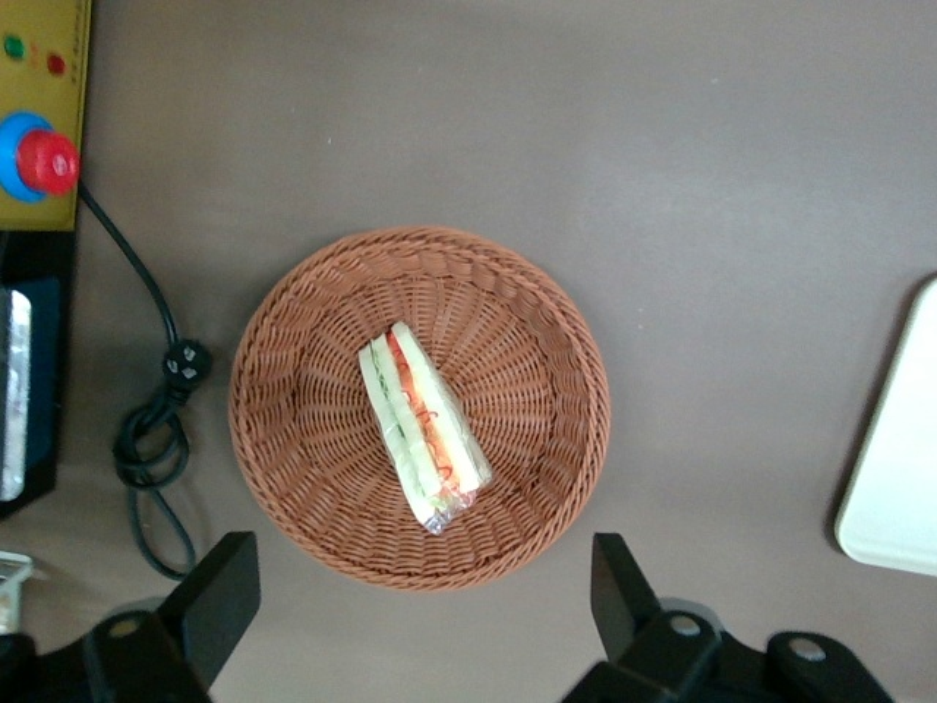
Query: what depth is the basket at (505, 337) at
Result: 45.9 cm.
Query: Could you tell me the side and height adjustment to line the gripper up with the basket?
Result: Right 4.1 cm and up 2.0 cm.
